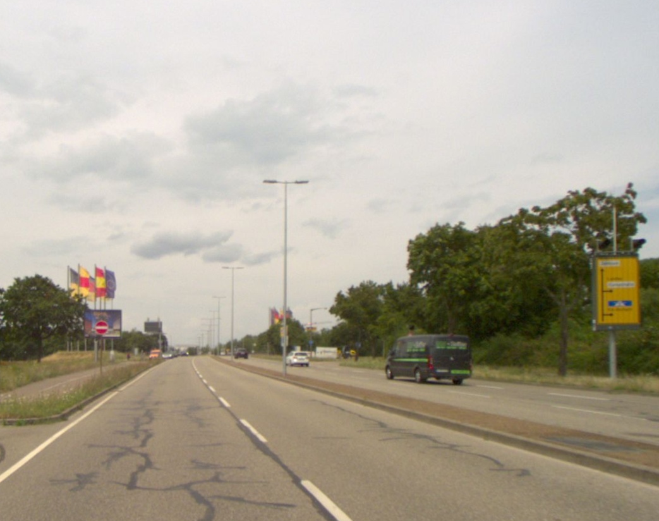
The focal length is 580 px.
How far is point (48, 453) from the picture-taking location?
8336mm

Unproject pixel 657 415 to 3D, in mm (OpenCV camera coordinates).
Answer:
(8510, 4410, 18331)

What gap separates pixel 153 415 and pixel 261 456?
18.3ft

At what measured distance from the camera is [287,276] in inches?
1226

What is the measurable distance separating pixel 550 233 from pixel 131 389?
2090 centimetres

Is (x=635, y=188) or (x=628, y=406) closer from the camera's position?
(x=628, y=406)

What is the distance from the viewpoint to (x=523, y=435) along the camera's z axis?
11.1m

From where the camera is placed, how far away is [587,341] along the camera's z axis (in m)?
45.3

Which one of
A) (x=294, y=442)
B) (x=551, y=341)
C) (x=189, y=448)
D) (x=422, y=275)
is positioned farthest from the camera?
(x=551, y=341)

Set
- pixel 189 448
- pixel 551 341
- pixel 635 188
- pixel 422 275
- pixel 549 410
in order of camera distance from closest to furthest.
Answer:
pixel 189 448 → pixel 549 410 → pixel 635 188 → pixel 422 275 → pixel 551 341

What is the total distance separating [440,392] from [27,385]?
1778cm

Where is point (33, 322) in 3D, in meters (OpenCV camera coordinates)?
(-39.19, 7.50, 69.24)

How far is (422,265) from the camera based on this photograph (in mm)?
42316

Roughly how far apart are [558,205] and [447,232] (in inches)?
501

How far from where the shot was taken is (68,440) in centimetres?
964

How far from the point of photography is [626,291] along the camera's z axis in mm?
28469

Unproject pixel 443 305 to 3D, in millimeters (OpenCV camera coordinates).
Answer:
(7668, 3634, 46700)

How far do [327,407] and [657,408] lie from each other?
10612 mm

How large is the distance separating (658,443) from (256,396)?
41.0ft

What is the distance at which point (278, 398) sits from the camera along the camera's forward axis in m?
20.2

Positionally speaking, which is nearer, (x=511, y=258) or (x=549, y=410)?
(x=549, y=410)

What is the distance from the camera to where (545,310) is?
178 ft

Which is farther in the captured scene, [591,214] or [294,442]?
[591,214]
